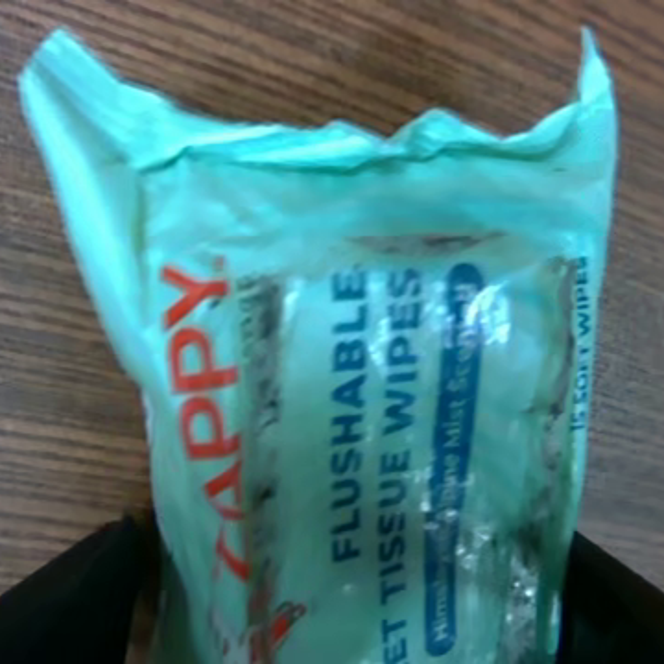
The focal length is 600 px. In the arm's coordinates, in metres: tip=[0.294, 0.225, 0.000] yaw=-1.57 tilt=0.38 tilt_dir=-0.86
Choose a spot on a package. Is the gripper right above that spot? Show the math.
Package: at (343, 275)
Spot straight below the gripper: (334, 549)
Offset right in the picture ≈ -0.005 m
Offset up in the picture ≈ 0.046 m
Picture right, in the arm's axes = (cos(yaw), sin(yaw)) = (cos(-1.57), sin(-1.57)) = (0.001, -1.000)
Picture up, in the arm's axes = (-sin(yaw), cos(yaw)) = (1.000, 0.001)
Move = offset right × picture right + offset up × picture up = -0.005 × (0.001, -1.000) + 0.046 × (1.000, 0.001) = (0.046, 0.005) m
Goal = tip + move = (0.294, 0.225) + (0.046, 0.005) = (0.340, 0.230) m
Distance to move = √(0.046² + 0.005²) = 0.046 m
Lined up (within 0.02 m)? 0.046 ≥ 0.02, so no
